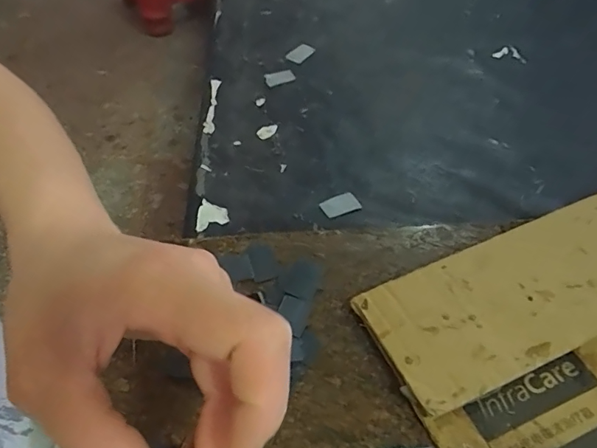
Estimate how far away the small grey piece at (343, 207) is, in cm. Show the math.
Edges: (321, 211), (357, 199)
Physical span ≈ 3.0 cm
Span in pixels = √((357 − 321)² + (211 − 199)²) = 38 px
Focal length ≈ 450 px
Depth = focal length × physical span ÷ span in pixels = 450 × 3.0 ÷ 38 = 35.5 cm
